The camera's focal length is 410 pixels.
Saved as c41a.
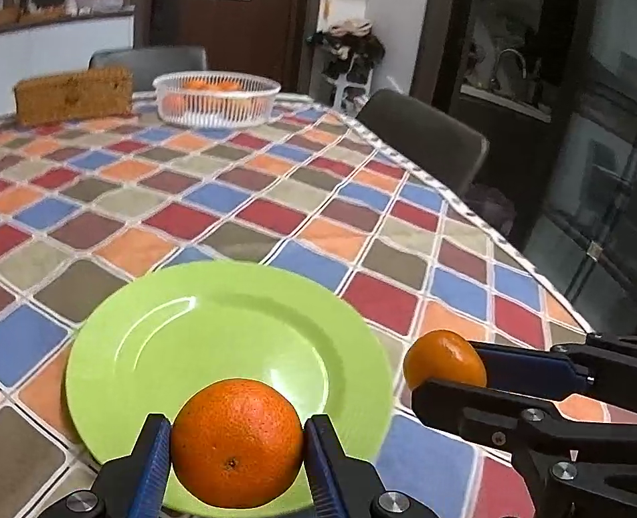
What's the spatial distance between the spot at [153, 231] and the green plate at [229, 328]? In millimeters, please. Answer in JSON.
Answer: {"estimate_mm": 167}
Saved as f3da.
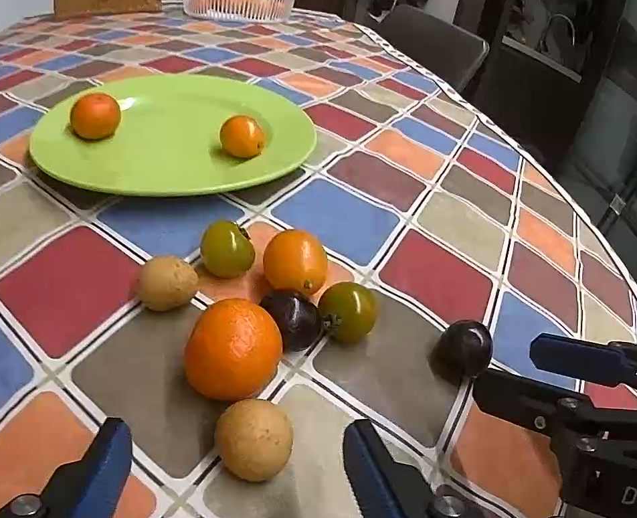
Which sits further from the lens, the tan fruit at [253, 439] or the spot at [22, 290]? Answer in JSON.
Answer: {"estimate": "spot at [22, 290]"}
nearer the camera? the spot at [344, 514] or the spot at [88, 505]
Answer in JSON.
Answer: {"estimate": "spot at [88, 505]"}
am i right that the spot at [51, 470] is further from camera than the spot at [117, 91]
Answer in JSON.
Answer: {"estimate": false}
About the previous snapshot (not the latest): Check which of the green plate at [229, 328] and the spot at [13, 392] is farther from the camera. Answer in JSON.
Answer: {"estimate": "green plate at [229, 328]"}
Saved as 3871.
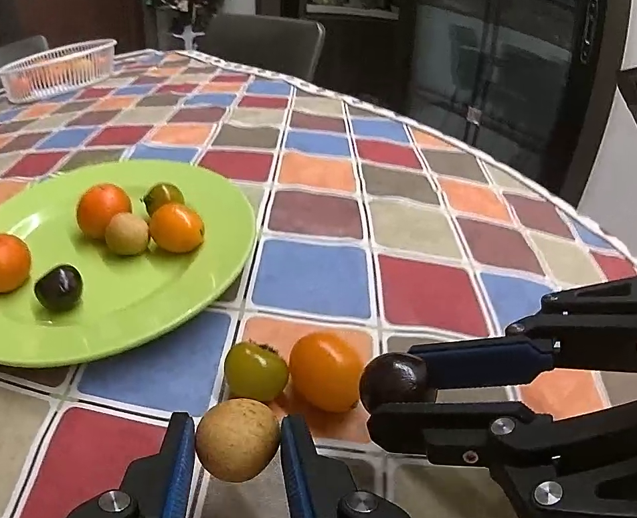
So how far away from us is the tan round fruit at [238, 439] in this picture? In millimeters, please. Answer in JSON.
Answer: {"estimate_mm": 109}
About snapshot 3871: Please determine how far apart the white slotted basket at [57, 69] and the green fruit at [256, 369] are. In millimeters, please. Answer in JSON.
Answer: {"estimate_mm": 770}
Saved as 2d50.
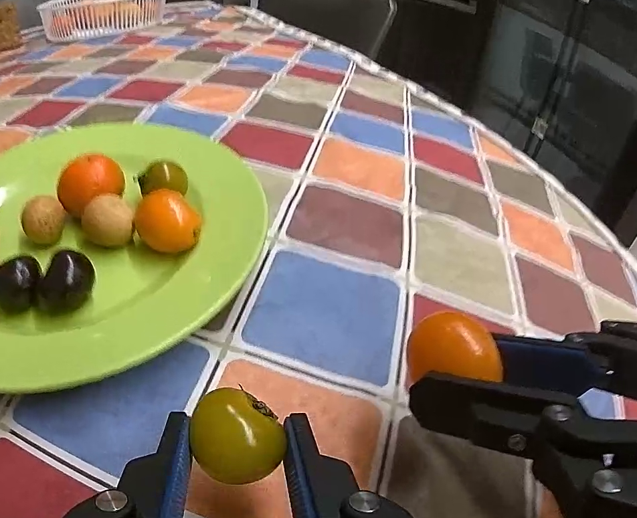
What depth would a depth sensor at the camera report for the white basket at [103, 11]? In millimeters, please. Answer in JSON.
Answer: {"estimate_mm": 580}
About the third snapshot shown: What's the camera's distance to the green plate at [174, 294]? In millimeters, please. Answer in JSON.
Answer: {"estimate_mm": 208}
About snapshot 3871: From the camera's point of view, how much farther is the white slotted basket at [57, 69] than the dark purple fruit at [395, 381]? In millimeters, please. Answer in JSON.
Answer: {"estimate_mm": 481}
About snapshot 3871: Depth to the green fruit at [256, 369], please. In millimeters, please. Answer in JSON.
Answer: {"estimate_mm": 167}
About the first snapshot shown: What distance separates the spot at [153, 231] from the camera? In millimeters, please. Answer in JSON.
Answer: {"estimate_mm": 404}
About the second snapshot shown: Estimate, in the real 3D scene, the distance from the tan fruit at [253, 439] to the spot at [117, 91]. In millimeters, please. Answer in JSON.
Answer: {"estimate_mm": 337}
